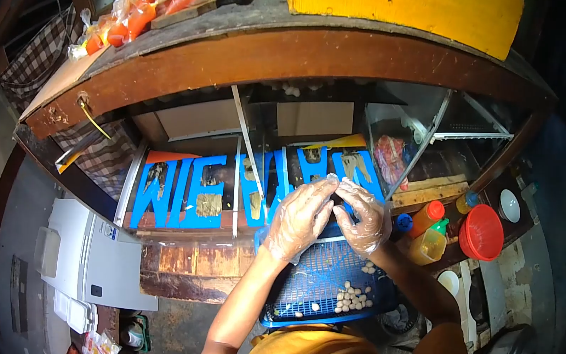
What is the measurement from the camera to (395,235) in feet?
2.032

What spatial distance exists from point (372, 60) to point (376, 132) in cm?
60.1

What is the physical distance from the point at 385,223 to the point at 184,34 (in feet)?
1.344

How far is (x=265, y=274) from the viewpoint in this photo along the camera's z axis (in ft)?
1.164

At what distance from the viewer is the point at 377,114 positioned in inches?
30.14

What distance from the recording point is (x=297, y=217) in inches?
13.47

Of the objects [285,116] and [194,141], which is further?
[194,141]

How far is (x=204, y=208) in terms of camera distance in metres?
0.614

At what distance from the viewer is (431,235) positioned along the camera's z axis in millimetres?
572

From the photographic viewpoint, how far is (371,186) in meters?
0.641

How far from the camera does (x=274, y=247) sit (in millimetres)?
359

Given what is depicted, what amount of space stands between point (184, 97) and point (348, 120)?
544mm

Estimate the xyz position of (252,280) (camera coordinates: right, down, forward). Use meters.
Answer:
(-0.055, 0.184, 0.356)

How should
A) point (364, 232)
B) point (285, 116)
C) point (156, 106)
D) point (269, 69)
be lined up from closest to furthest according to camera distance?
point (269, 69) < point (364, 232) < point (156, 106) < point (285, 116)

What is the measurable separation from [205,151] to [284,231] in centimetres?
60.0

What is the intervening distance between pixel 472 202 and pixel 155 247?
1137mm

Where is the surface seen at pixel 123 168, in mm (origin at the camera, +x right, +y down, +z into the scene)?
(-868, -40, 959)

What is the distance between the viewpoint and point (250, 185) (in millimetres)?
660

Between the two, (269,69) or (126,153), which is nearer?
(269,69)

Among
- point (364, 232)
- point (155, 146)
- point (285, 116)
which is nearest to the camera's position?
point (364, 232)

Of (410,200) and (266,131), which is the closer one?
(410,200)

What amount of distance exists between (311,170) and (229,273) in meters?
0.423

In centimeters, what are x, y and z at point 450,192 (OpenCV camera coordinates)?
(58.6, 5.8, 60.3)
